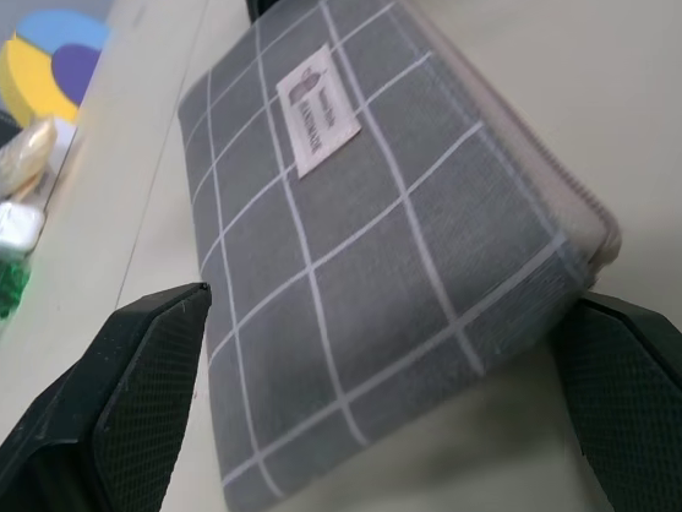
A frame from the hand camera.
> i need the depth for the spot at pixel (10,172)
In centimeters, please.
46.3
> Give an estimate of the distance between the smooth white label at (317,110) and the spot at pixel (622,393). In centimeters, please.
11.6
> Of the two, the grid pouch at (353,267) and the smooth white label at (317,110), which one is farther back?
smooth white label
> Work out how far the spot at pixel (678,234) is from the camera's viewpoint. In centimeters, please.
8.5
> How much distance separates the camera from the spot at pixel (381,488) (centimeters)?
10.4
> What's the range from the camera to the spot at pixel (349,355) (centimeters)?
10.6
